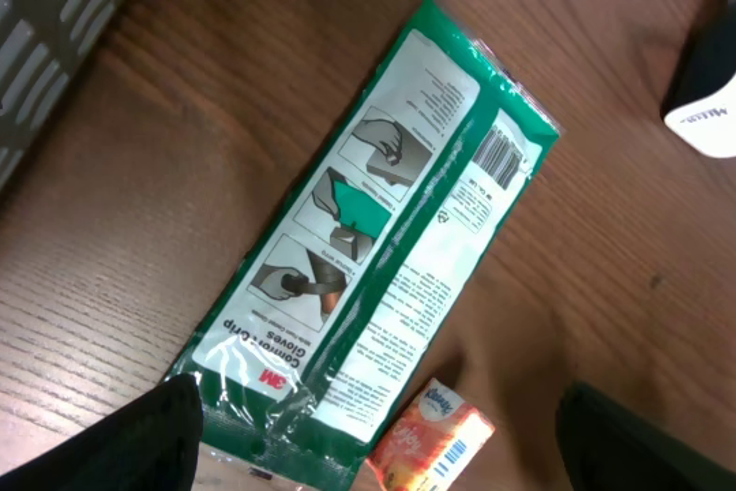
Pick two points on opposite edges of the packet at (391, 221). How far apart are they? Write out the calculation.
Real span ≈ 30.2 cm
Opposite edges: (240, 457), (494, 62)
Apparent span = sqrt((494 - 240)^2 + (457 - 62)^2) = 470 px
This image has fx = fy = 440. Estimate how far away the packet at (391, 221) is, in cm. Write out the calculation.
Distance = focal length * real span / apparent span = 440 * 30.2 / 470 = 28.3 cm
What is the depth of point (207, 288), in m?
0.26
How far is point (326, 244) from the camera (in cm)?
26.5
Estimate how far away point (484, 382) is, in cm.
33.4
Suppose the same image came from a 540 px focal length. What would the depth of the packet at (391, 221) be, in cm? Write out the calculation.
Distance = focal length * real span / apparent span = 540 * 30.2 / 470 = 34.7 cm
